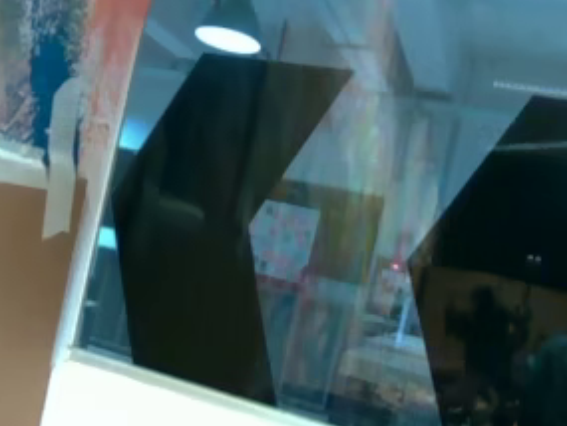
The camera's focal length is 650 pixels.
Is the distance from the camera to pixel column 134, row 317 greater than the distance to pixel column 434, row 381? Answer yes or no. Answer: yes
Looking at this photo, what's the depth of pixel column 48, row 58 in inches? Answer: approx. 28.7 in
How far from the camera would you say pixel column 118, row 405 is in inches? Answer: approx. 31.7 in
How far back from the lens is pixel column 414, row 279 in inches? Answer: approx. 30.0 in
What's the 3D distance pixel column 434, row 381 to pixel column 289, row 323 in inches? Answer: approx. 7.3 in
